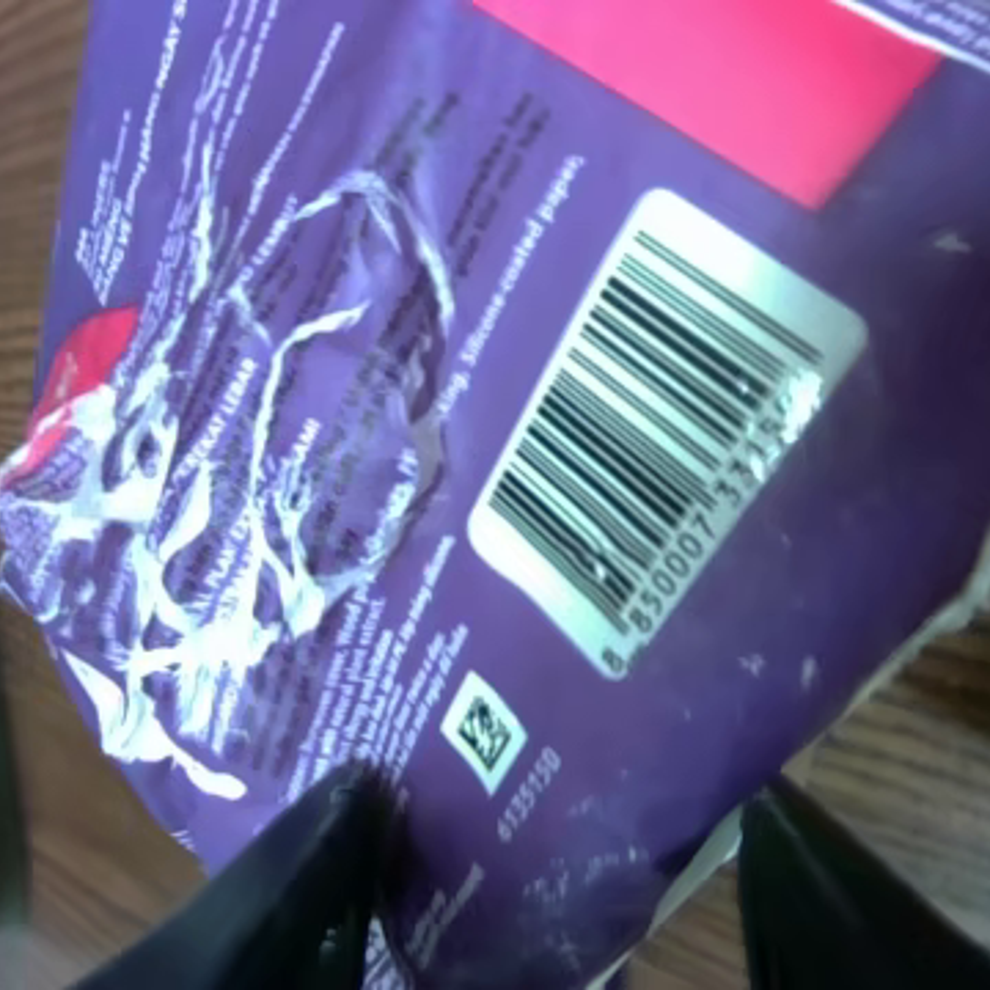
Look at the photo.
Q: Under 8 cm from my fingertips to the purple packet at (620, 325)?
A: yes
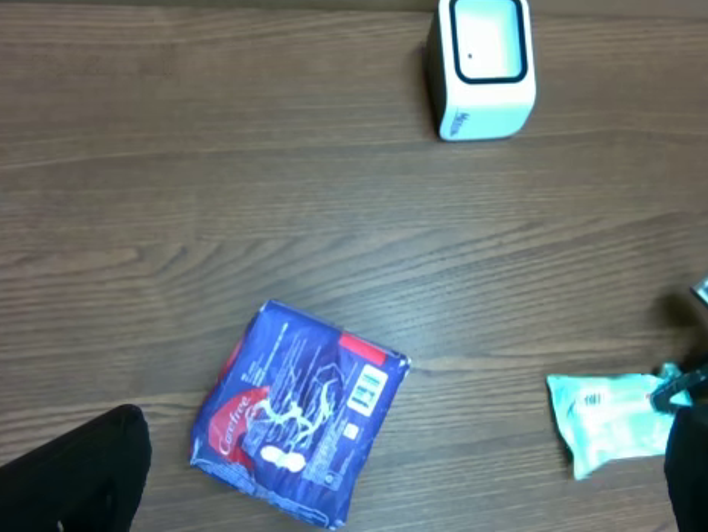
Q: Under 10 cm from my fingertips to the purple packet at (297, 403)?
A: no
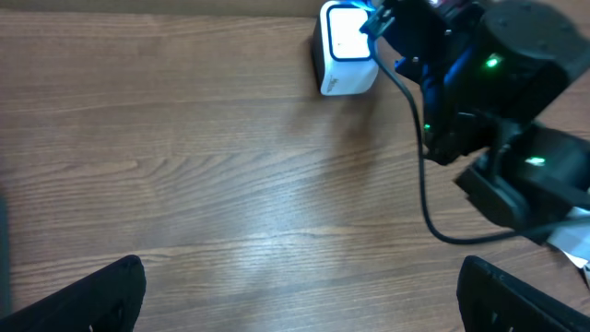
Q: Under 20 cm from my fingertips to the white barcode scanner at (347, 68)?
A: no
